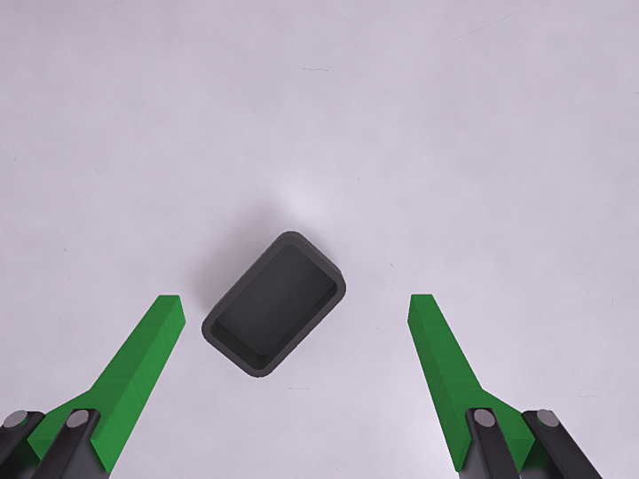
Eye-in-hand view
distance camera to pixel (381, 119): 26.5 cm
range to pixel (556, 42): 26.2 cm
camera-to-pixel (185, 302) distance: 28.2 cm
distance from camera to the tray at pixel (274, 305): 28.2 cm
